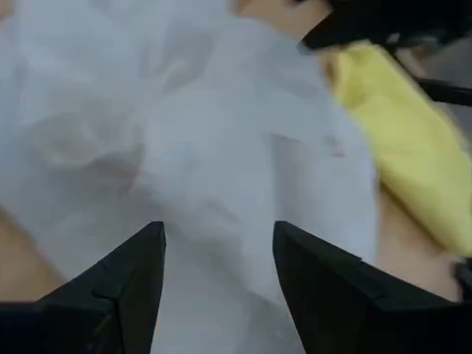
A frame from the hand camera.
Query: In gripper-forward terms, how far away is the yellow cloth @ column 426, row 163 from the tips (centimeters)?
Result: ~28.5 centimetres
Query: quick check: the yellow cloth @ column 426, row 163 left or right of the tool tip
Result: right
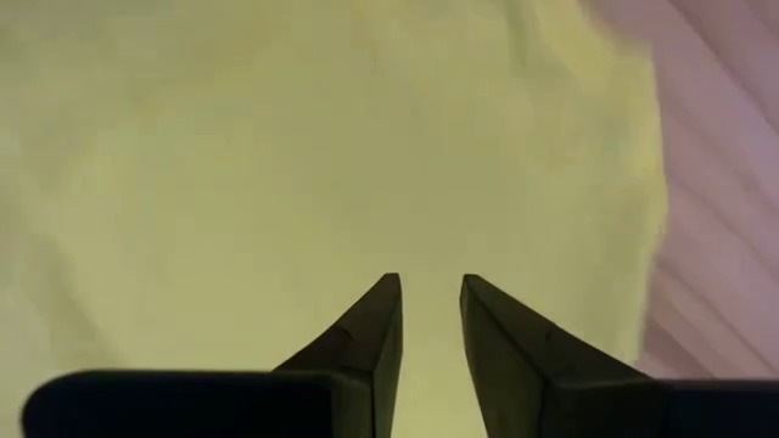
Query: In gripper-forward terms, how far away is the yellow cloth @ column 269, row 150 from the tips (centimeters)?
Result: ~9.9 centimetres
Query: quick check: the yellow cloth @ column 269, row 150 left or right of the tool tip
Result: left
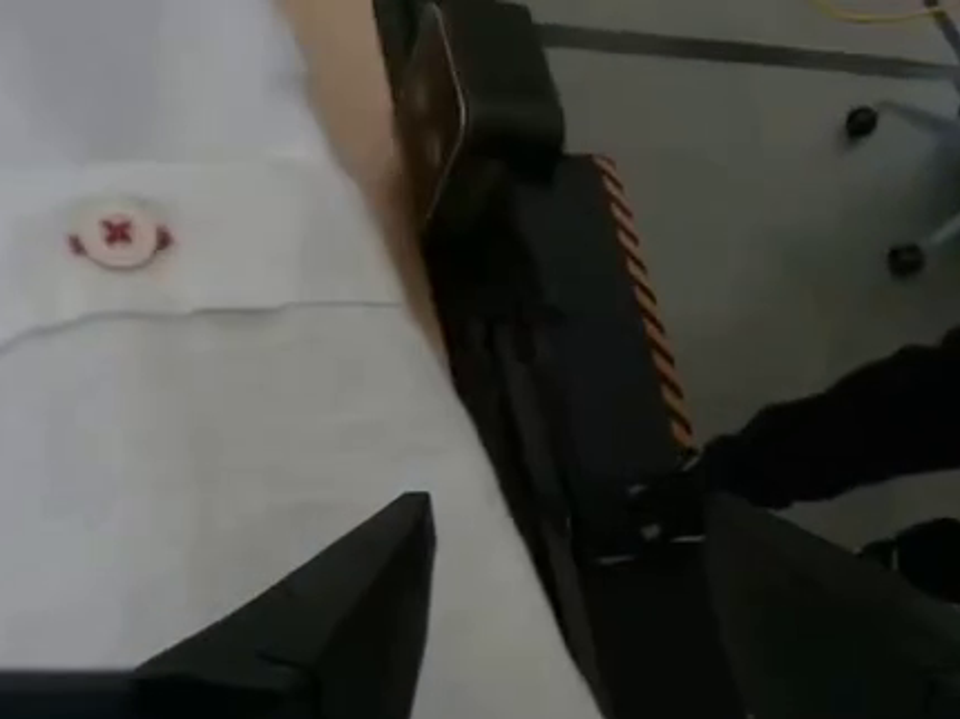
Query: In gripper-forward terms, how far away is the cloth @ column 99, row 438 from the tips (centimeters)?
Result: ~4.9 centimetres
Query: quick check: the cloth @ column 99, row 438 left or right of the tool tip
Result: left
